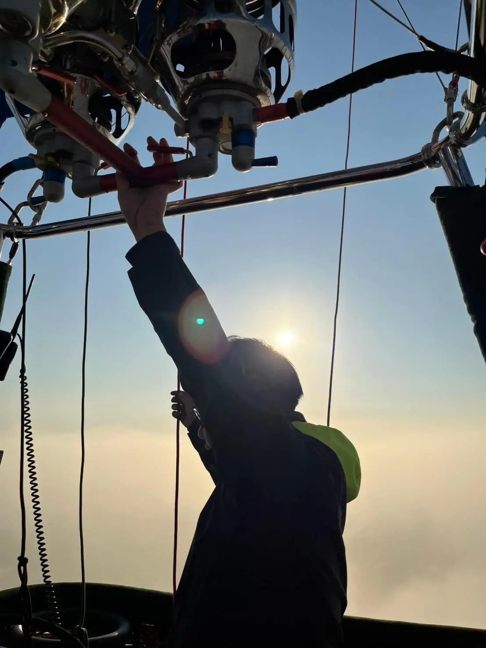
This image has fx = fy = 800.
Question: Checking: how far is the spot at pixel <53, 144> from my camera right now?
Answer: 196.3cm.

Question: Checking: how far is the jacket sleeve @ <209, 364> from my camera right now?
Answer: 173.5cm.

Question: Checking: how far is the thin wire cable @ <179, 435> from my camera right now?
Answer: 262.7cm.

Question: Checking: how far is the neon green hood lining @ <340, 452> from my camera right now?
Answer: 197.1cm.

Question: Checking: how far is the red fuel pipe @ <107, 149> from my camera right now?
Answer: 174.3cm.

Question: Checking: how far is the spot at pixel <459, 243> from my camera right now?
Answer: 170.2cm.

